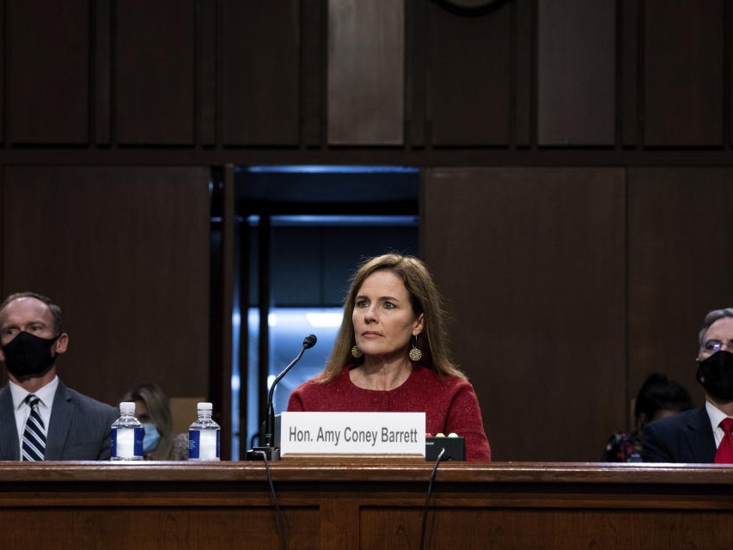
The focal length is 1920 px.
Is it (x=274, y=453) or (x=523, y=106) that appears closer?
(x=274, y=453)

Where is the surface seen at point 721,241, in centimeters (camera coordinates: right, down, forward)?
(208, -19, 1126)

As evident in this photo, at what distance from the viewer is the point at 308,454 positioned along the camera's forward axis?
14.2 ft

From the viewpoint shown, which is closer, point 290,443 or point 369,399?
point 290,443

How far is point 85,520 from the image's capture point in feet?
13.8

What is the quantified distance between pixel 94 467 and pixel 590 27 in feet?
24.7

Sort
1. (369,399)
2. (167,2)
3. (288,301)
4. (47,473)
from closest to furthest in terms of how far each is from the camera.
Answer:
(47,473), (369,399), (167,2), (288,301)

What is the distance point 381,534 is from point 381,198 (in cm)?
956

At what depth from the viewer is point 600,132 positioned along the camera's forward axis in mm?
11247

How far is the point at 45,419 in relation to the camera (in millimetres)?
7089

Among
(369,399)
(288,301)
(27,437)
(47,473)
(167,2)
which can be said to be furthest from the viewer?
(288,301)

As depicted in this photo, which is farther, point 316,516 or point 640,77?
point 640,77

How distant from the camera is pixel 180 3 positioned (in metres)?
11.3

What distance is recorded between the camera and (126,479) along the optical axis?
4.19 m

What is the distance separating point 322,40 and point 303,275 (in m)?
3.95

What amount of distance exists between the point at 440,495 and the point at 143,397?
6.10m

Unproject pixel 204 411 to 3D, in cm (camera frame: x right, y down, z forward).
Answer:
(-46, 39, 546)

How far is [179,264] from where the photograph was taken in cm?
1128

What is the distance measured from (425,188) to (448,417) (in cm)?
557

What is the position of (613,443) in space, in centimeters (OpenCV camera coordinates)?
(132, 89, 1024)

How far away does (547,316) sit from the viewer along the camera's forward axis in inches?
440

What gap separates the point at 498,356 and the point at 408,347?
16.5ft

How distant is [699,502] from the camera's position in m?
4.19
